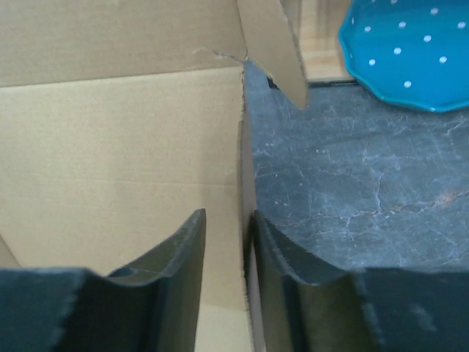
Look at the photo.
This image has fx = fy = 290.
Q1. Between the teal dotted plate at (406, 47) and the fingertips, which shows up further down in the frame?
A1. the fingertips

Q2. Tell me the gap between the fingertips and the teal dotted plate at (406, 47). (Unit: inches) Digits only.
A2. 12.1

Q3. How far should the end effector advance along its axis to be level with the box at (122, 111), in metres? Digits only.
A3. 0.057

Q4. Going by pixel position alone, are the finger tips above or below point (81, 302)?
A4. above

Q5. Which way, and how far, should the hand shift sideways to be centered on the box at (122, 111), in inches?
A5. 2.5 to the left

